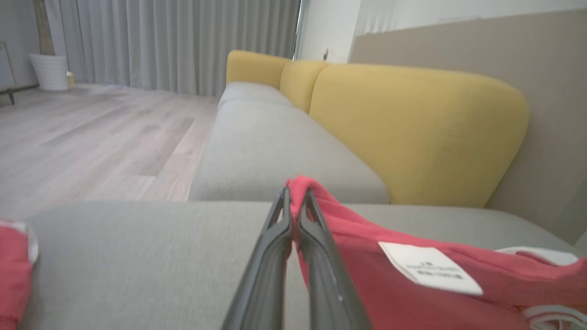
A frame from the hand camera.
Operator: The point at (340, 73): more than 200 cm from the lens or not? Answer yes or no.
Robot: no
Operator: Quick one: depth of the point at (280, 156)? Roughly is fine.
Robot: 66 cm
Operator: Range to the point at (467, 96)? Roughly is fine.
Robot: 55 cm
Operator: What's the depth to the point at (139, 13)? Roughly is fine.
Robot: 284 cm
